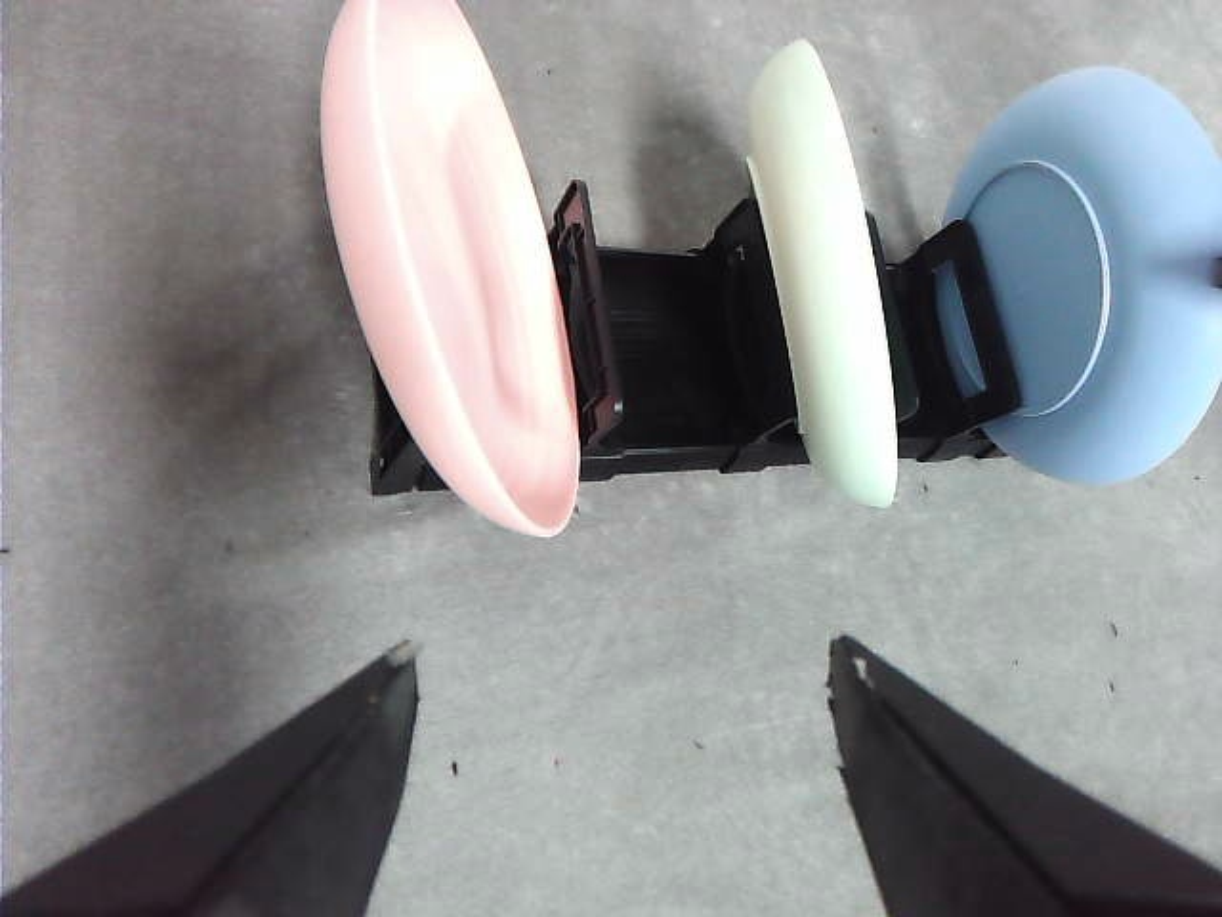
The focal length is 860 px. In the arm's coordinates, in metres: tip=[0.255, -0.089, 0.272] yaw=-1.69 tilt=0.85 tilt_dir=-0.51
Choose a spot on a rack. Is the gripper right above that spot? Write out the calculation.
Rack: pixel (669, 365)
Going straight down, the gripper lands at: (376, 777)
Error right in the image ≈ 0.119 m
Error up in the image ≈ 0.194 m
Image right, in the arm's axes = (cos(yaw), sin(yaw)) = (cos(-1.69), sin(-1.69)) = (-0.119, -0.993)
Image up, in the arm's axes = (-sin(yaw), cos(yaw)) = (0.993, -0.119)
Move = error right × image right + error up × image up = 0.119 × (-0.119, -0.993) + 0.194 × (0.993, -0.119) = (0.178, -0.141) m
New position = tip + move = (0.255, -0.089) + (0.178, -0.141) = (0.433, -0.230) m
Distance to move = √(0.178² + (-0.141)²) = 0.227 m
Lined up (within 0.02 m)? 0.227 ≥ 0.02, so no
